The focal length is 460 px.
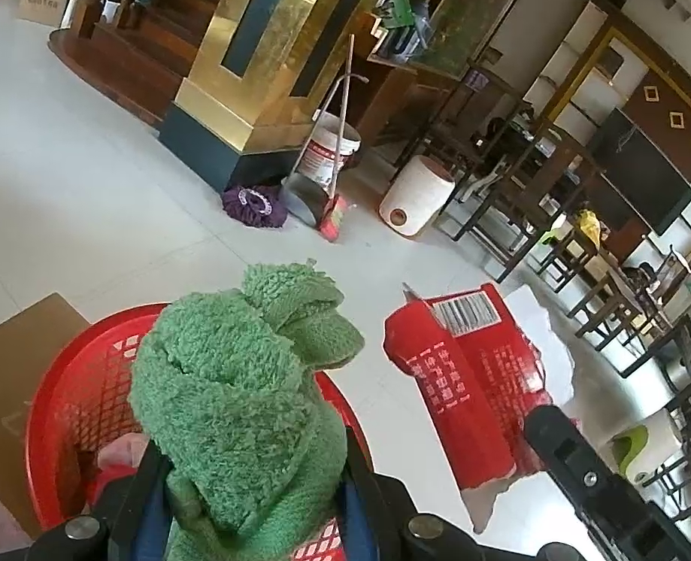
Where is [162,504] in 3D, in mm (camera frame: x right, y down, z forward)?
(-33, 42, 74)

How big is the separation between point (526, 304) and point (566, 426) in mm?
57

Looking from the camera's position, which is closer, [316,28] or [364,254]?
[316,28]

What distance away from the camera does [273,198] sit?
205.6cm

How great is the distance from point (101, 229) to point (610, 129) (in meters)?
4.812

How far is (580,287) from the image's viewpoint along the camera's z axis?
377.8cm

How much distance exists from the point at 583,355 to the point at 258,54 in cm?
284.9

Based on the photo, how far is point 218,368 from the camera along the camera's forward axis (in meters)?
0.084

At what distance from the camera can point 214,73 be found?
1.746m

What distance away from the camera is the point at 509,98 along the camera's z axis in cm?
274.8

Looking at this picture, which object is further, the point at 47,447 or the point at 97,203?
the point at 97,203

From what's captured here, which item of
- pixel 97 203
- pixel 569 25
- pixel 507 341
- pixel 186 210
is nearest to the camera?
pixel 507 341

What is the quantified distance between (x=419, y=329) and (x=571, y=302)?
384.9 cm

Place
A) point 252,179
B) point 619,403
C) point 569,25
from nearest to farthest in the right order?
point 252,179
point 619,403
point 569,25

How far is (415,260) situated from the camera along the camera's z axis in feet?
8.022

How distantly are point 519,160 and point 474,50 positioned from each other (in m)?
1.694

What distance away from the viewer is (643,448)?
220.7cm

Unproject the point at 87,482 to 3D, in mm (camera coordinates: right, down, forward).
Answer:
(-160, 128, 240)

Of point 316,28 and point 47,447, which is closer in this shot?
point 47,447

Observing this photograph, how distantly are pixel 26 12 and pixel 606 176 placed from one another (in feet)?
17.668

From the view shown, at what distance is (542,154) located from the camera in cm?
299.5

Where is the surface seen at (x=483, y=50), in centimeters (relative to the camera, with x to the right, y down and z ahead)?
(143.5, -222.8, 400.0)

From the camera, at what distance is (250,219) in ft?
6.151
